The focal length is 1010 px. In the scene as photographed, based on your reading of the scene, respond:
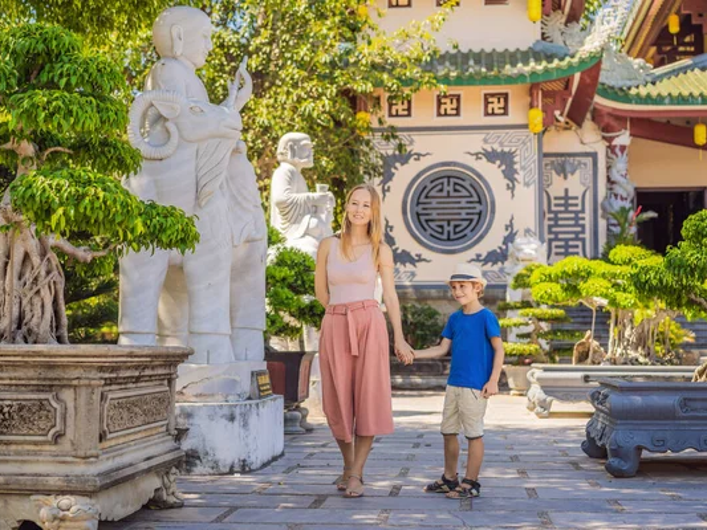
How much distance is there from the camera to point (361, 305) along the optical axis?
510cm

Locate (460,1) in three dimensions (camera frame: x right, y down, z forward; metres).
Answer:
(1.81, -4.43, 17.07)

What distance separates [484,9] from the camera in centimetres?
1704

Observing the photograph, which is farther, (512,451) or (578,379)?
(578,379)

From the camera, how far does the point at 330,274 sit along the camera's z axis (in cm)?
516

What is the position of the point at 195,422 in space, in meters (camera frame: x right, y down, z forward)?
(-0.91, 0.90, 5.80)

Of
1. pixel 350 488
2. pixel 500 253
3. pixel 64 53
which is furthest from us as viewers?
pixel 500 253

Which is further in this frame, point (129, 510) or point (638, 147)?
point (638, 147)

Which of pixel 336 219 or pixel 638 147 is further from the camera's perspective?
pixel 638 147

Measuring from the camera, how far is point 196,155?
19.8 feet

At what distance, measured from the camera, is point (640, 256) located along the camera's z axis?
1061 cm

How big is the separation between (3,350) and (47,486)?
545 millimetres

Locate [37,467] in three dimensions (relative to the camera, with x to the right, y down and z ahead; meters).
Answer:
(-1.21, 0.78, 3.88)

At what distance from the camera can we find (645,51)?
22598 mm

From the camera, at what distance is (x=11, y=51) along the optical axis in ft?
13.6

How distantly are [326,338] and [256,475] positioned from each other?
1.18m

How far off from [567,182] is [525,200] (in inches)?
58.0

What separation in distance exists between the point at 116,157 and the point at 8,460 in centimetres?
146

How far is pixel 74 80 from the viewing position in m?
4.02

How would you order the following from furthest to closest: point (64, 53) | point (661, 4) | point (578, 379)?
1. point (661, 4)
2. point (578, 379)
3. point (64, 53)

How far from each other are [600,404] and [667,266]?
1.10 m

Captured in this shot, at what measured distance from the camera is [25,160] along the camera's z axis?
441 cm

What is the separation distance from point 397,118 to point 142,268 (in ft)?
36.9
